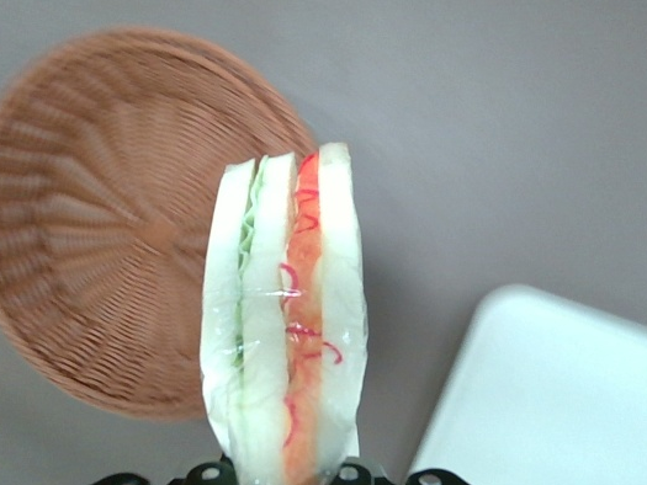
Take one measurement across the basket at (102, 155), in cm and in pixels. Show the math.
True size: about 28.3 cm
Edges: (49, 378), (189, 37)
Apparent size = sqrt((189 - 49)^2 + (378 - 37)^2) = 369 px
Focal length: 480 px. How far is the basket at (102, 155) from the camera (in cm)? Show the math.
Distance from the camera = focal length * true size / apparent size = 480 * 28.3 / 369 = 36.8 cm
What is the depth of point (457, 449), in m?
0.415
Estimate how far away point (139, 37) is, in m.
0.330
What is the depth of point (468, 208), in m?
0.381
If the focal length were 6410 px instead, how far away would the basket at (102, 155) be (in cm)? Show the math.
Distance from the camera = focal length * true size / apparent size = 6410 * 28.3 / 369 = 491.6 cm
